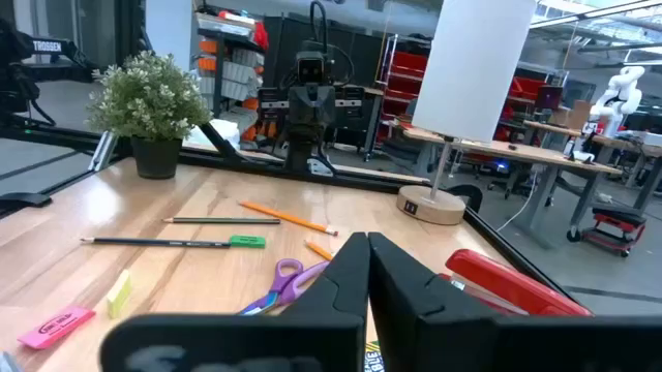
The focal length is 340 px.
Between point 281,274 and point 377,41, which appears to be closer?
point 281,274

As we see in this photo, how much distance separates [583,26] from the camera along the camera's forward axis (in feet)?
14.523

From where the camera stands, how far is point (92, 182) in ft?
1.844

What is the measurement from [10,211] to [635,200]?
14.301ft

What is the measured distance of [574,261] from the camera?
103.56 inches

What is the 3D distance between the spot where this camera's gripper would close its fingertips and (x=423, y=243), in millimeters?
484

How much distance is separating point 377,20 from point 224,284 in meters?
4.857

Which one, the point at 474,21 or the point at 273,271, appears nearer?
the point at 273,271

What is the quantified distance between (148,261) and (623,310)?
8.899ft

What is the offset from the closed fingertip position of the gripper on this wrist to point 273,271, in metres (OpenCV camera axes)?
(-0.085, 0.087, 0.308)

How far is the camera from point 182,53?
3.599 m

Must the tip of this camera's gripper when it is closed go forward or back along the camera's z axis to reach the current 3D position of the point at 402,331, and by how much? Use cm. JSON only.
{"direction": "back", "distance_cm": 4.2}

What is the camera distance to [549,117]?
3.679 metres

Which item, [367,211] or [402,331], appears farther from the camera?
[367,211]

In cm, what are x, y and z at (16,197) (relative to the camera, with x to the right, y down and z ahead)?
(-43.6, 1.5, 45.6)

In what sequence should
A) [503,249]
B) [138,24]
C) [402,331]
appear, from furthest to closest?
[138,24] → [503,249] → [402,331]

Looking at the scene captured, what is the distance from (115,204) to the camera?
1.661 ft

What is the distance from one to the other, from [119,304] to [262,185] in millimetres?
403

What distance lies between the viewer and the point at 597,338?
0.115ft

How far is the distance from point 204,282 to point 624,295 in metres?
2.907

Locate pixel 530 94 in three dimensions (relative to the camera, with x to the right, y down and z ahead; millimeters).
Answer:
(2496, -1175, 4226)

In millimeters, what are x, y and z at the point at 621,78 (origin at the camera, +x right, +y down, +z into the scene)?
(2298, -872, 2653)

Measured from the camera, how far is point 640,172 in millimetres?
3206

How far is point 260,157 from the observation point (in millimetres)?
795

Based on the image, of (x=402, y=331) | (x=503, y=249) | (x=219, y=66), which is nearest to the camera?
(x=402, y=331)

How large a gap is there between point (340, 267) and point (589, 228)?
12.770 feet

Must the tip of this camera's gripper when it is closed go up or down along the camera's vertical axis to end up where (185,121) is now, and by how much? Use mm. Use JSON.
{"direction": "up", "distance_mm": 131}
